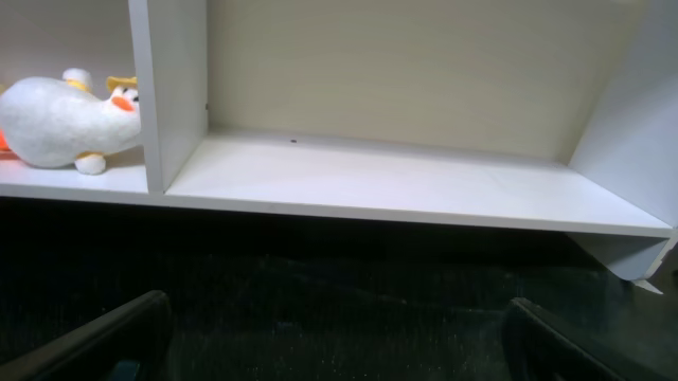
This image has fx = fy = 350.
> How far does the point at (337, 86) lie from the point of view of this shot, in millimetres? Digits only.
462
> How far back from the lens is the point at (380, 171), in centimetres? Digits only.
39.8
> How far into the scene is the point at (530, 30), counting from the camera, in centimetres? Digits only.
44.7
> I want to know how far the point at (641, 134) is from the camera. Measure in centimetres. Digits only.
42.5
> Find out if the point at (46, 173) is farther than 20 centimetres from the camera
Yes
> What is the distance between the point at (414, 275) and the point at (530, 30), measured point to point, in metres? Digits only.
0.351
